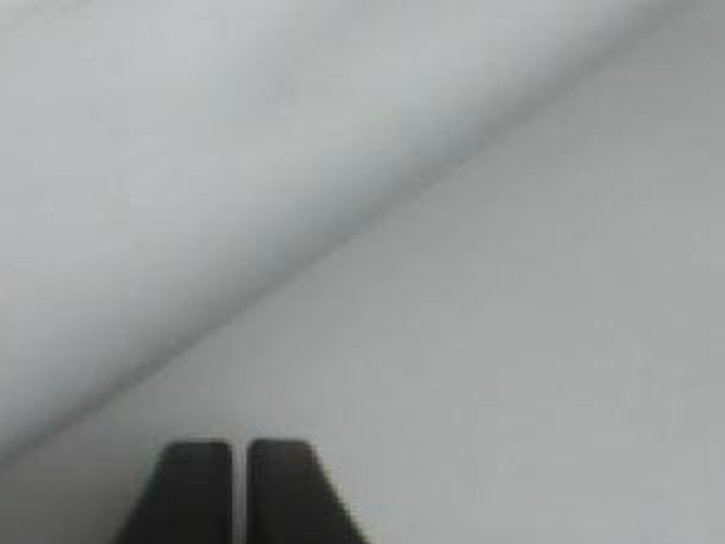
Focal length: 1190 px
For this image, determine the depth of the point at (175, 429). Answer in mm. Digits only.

130

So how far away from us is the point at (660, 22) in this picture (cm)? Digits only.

15.0

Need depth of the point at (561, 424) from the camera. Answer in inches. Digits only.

5.7

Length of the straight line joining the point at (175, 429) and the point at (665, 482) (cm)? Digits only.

6.1

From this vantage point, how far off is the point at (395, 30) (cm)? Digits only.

13.4

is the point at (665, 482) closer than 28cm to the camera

Yes

